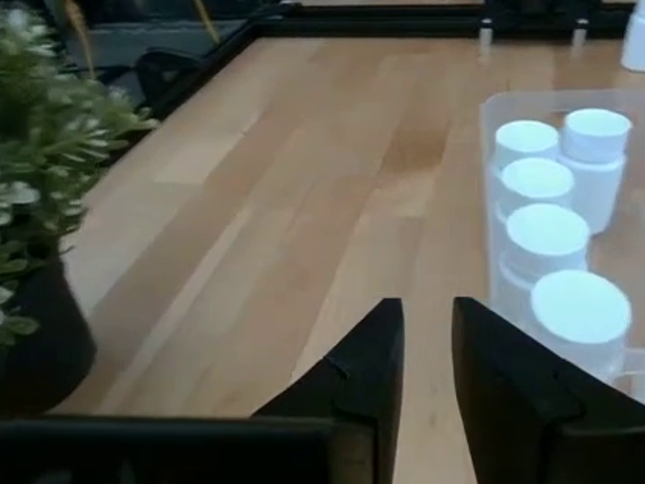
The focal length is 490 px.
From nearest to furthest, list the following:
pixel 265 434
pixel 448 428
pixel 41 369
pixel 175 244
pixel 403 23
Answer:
pixel 265 434, pixel 448 428, pixel 41 369, pixel 175 244, pixel 403 23

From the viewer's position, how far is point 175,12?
336.7 centimetres

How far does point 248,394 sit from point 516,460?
0.686ft

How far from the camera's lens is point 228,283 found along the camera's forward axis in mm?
323

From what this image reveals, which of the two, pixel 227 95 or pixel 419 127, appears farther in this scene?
pixel 227 95

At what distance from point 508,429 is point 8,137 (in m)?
0.189

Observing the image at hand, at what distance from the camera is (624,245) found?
29.6 cm

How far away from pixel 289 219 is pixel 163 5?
3.540 m

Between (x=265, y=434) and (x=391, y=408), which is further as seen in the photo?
(x=391, y=408)

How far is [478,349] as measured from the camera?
7.9cm

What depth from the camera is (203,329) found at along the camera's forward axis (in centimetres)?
29.6

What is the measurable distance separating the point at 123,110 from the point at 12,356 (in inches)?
4.84

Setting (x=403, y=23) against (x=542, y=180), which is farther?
(x=403, y=23)

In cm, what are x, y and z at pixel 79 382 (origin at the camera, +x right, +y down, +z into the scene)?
(-12.9, 7.5, 27.7)

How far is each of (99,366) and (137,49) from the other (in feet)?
11.431

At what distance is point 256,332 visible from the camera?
28.8cm

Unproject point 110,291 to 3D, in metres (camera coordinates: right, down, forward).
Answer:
(-0.136, 0.032, 0.332)

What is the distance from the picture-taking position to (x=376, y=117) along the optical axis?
1.531 ft

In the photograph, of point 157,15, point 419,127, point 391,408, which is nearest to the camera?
point 391,408

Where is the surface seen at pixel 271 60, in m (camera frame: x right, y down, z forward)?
(-0.062, -0.226, 0.616)

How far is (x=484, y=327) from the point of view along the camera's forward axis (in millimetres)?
85

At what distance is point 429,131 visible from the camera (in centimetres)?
43.6

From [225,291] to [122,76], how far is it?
3065 millimetres
